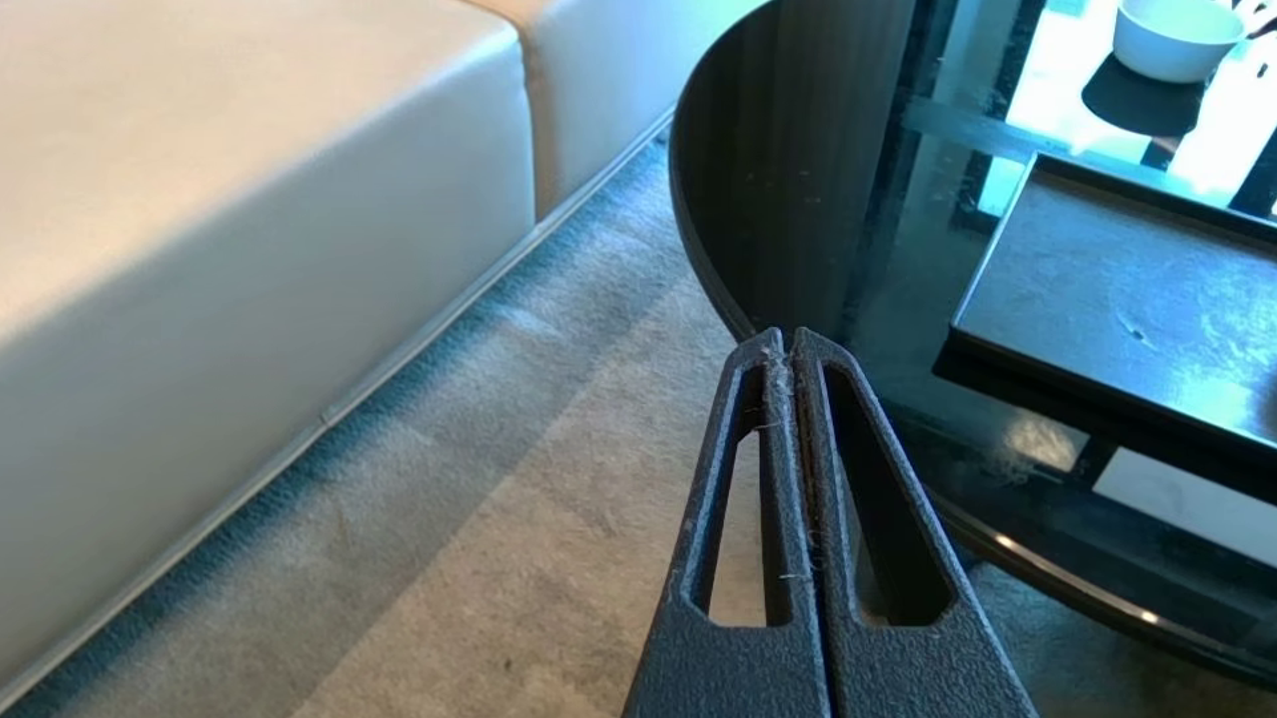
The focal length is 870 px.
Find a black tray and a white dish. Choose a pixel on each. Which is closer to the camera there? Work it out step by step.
Black tray: at (1135, 325), depth ≈ 57.6 cm
White dish: at (1176, 29), depth ≈ 88.2 cm
Comparison: 57.6 < 88.2
Answer: black tray
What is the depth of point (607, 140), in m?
1.197
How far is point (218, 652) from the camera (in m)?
0.860
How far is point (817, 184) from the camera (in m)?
0.674
